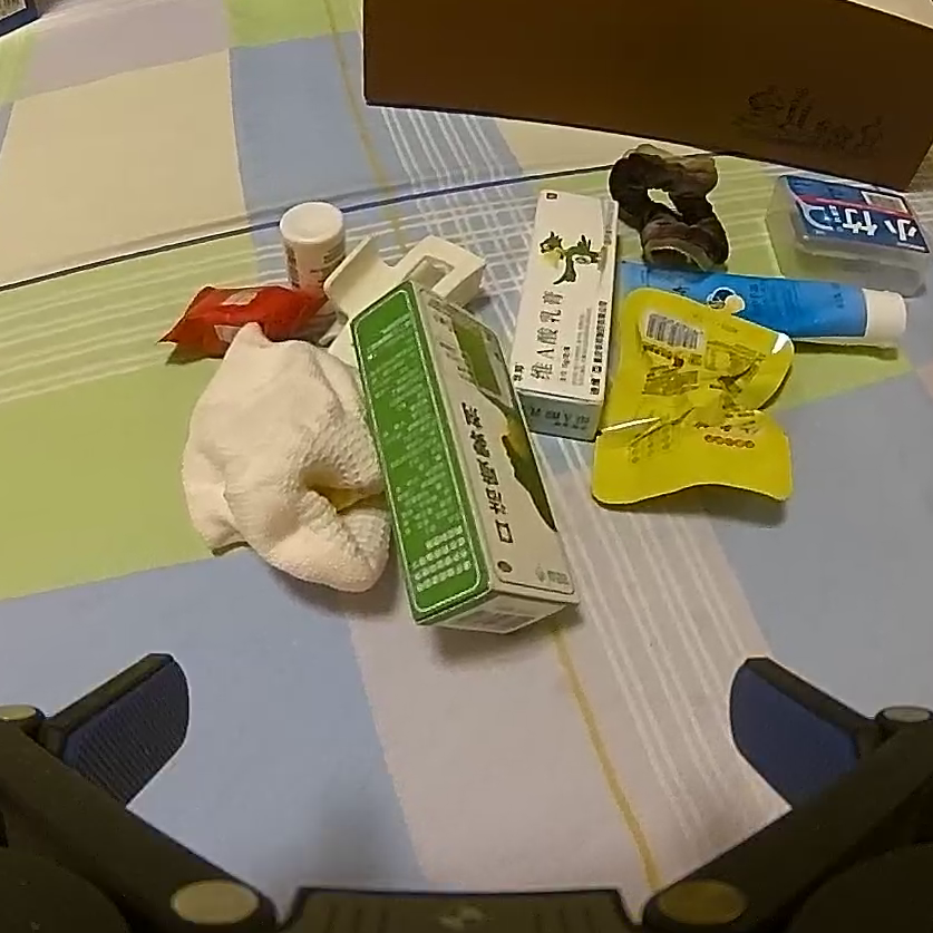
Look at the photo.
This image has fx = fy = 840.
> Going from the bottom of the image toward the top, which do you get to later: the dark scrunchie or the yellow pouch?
the dark scrunchie
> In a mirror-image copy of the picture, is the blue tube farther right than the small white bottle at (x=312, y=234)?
no
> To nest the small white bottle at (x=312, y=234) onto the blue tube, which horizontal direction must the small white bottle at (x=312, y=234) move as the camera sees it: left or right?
right
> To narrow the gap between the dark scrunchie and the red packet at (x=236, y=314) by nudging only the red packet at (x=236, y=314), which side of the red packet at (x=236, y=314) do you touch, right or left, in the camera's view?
left
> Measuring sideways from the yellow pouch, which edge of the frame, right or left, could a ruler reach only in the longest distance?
left
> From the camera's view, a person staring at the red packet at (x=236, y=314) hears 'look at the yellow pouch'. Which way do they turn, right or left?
right
